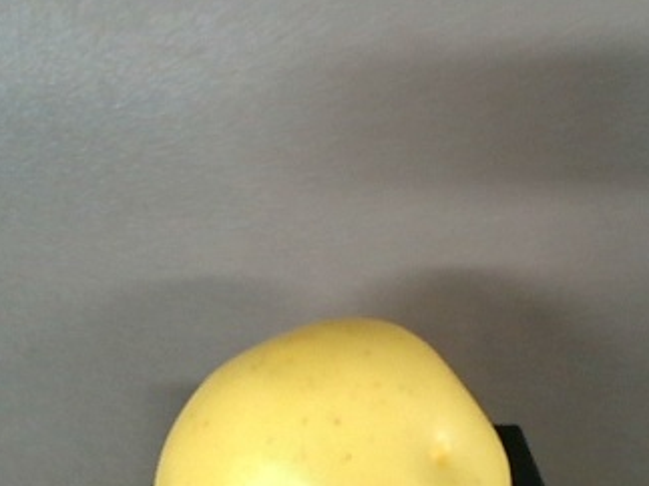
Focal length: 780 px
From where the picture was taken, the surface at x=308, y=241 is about 16.6 cm away.
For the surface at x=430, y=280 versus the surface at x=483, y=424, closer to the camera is the surface at x=483, y=424.
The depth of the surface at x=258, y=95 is 16.3 cm.
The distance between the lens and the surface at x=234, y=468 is 12.9 cm.
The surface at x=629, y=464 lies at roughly 16.2 cm from the camera.
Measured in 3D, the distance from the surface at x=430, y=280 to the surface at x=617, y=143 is 4.8 cm.
